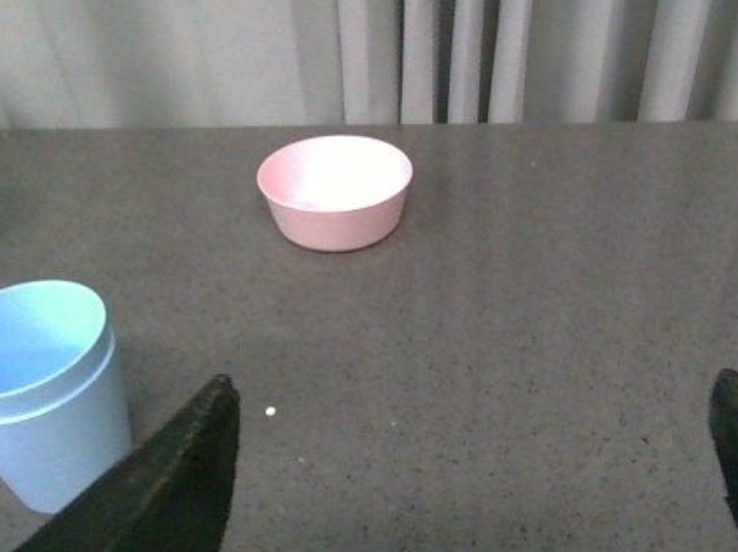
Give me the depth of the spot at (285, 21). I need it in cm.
66.0 cm
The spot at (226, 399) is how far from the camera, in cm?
9.5 cm
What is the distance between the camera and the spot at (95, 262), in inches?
21.1 in
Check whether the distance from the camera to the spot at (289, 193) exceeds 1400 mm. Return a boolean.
False
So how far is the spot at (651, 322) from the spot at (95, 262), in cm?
40.3 cm
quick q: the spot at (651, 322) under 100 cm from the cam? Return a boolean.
True
